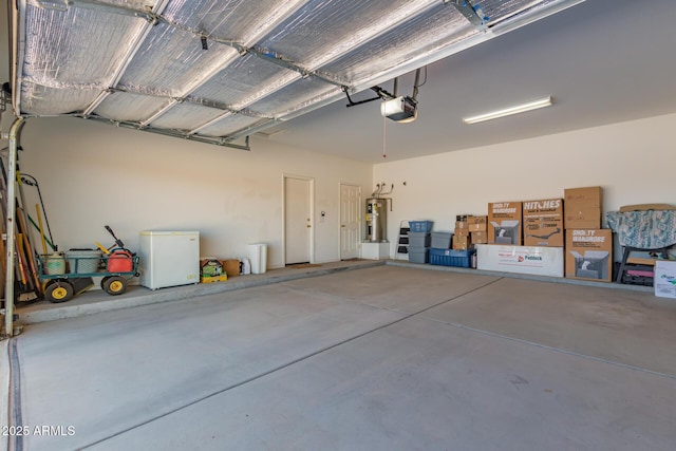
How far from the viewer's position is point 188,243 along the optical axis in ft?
16.0

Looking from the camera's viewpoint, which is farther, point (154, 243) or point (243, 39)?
point (154, 243)

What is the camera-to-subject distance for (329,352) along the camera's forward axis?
2674 millimetres

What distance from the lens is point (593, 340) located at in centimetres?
292

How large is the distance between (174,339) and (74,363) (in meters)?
0.74

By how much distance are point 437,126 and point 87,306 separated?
5.97 metres

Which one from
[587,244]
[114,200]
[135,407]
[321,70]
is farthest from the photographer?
[587,244]

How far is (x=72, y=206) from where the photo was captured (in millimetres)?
4363

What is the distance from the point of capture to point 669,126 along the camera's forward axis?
5094 mm

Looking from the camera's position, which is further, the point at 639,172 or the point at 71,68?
the point at 639,172

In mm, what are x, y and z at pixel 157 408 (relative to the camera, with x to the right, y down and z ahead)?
(-1101, 1118, 1872)

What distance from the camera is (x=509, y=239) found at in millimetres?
6492

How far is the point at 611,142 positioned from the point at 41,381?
834cm

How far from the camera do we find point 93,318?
364cm

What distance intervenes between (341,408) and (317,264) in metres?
5.59

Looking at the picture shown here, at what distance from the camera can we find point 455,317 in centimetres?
362

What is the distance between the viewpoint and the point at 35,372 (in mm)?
2311

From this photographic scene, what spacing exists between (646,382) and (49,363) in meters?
4.50

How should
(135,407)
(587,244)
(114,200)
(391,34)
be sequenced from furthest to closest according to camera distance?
(587,244) > (114,200) > (391,34) > (135,407)

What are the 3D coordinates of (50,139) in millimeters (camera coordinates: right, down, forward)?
(-3956, -1176, 4207)

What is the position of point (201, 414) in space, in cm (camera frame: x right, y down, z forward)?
(-81, 112, 181)

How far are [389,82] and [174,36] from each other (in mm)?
2503

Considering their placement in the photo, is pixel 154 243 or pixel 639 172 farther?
pixel 639 172
